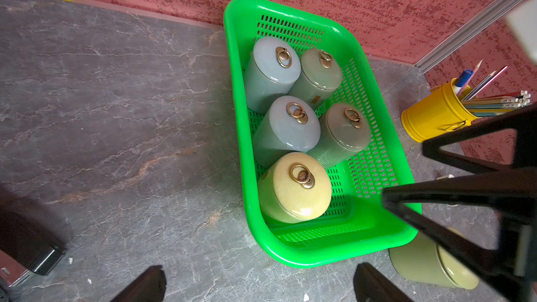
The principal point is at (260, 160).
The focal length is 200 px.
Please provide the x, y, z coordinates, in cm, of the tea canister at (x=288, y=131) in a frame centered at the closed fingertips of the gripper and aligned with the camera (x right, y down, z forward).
3.7, -8.7, 15.9

